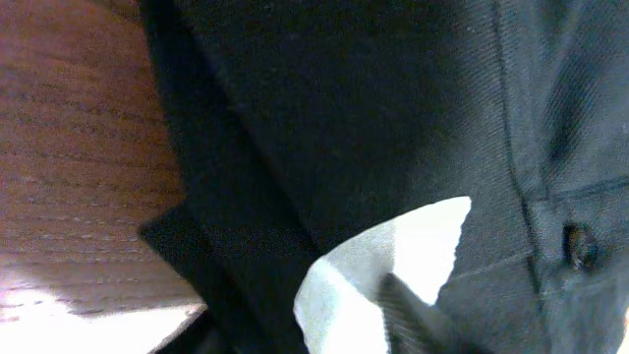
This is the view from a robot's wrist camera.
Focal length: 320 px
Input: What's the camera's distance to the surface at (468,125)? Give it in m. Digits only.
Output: 0.101
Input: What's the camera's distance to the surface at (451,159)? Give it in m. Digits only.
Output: 0.102
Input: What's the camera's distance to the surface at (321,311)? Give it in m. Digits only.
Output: 0.093
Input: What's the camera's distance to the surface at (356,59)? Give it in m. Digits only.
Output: 0.080
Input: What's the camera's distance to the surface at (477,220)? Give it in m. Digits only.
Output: 0.118
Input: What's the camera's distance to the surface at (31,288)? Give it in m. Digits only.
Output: 0.069
